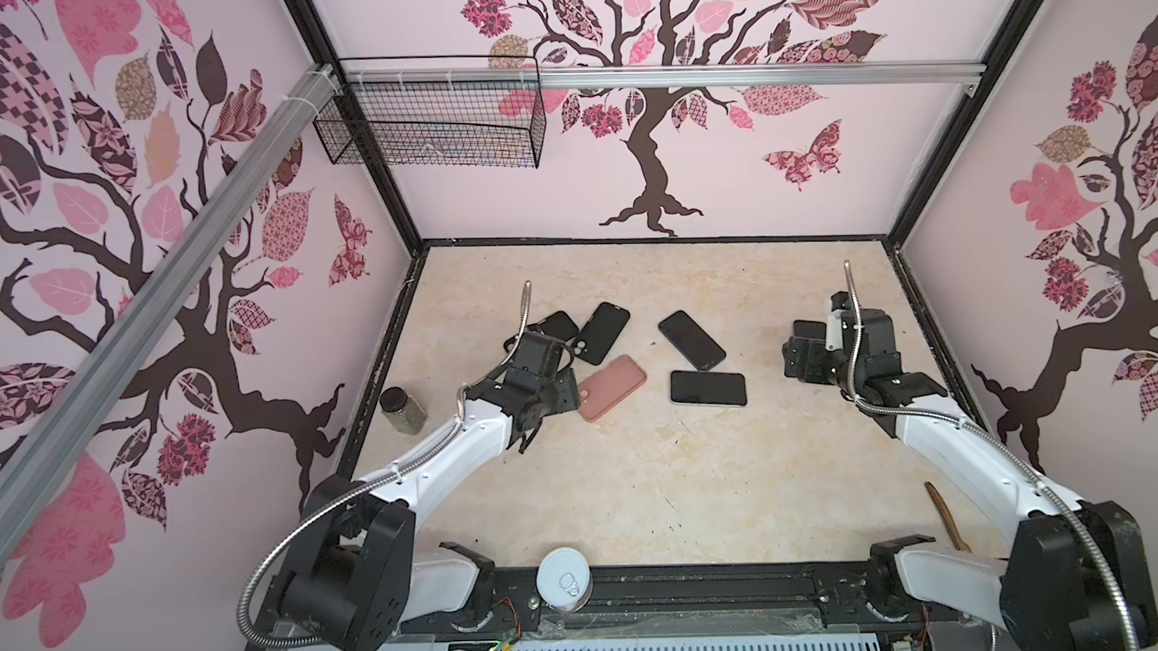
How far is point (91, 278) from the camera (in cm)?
52.8
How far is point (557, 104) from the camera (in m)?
1.018
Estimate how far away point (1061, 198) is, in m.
0.805
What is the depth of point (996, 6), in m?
0.879
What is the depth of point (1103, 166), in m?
0.732
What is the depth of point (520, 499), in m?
0.861
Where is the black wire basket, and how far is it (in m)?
(490, 124), 0.821 m
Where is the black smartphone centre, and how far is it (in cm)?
(679, 328), 108.2 cm
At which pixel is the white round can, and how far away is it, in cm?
(564, 579), 72.2 cm
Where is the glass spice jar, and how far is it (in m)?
(396, 405), 0.858 m
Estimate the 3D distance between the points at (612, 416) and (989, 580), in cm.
59.9
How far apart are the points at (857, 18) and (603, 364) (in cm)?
78.6
